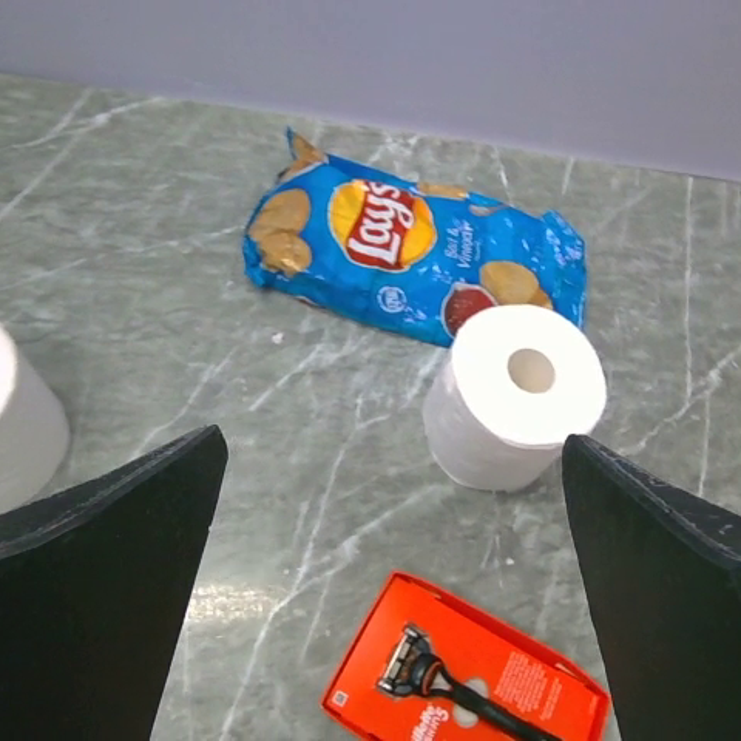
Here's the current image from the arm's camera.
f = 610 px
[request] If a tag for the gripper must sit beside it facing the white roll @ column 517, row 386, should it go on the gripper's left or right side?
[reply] right
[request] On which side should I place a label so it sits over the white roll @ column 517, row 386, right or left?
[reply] right
